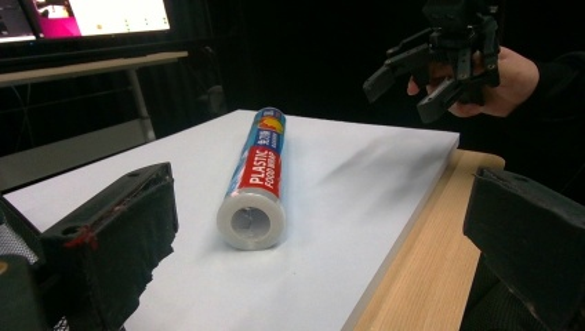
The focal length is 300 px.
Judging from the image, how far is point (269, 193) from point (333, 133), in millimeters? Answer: 315 millimeters
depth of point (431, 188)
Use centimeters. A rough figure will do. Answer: 36 centimeters
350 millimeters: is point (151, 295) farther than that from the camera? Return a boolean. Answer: false
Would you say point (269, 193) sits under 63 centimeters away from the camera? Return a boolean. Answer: true
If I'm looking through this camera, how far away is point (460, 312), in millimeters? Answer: 218 millimeters
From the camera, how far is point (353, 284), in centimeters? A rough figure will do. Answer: 23 centimeters
